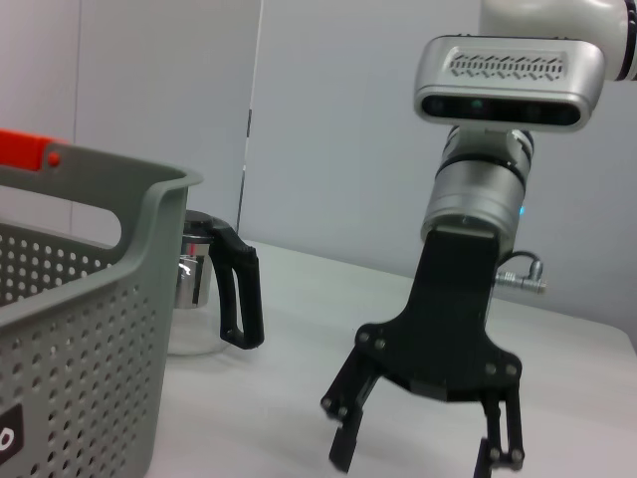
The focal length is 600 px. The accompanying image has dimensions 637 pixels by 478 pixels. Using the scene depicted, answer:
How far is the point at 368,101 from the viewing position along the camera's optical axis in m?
0.879

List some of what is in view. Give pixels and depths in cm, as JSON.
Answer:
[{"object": "bin", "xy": [81, 330], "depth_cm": 27.0}]

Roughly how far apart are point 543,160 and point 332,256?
0.334 m

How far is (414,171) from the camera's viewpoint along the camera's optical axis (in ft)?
2.905

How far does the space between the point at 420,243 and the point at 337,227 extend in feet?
0.419

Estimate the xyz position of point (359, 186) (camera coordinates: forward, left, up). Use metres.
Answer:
(0.912, -0.072, 0.085)

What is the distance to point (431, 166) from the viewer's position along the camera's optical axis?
87.8cm

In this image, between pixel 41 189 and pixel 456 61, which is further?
pixel 41 189

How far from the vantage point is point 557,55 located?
1.057 ft

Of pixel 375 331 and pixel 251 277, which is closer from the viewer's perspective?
pixel 375 331

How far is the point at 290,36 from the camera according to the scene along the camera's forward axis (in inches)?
34.91

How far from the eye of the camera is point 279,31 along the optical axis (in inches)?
35.02

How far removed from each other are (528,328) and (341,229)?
1.004 feet

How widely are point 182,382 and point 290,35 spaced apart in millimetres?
568

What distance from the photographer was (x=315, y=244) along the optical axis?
952 mm

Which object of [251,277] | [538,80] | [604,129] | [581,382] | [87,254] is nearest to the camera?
[538,80]

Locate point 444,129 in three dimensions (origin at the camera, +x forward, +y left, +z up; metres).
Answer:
(0.860, -0.188, 0.160)

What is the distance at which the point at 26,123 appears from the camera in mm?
541
